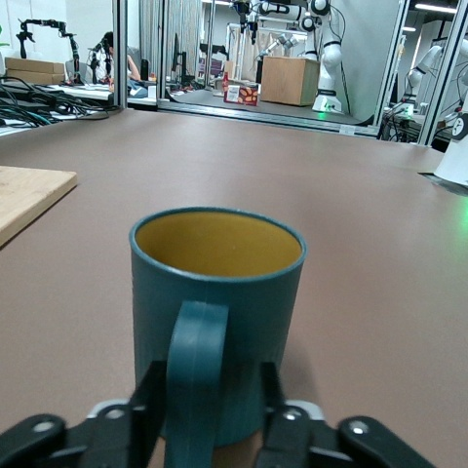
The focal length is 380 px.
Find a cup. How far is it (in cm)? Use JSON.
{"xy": [182, 316], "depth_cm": 12.8}
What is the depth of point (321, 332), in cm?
27.3
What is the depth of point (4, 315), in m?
0.251
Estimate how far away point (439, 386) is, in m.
0.233
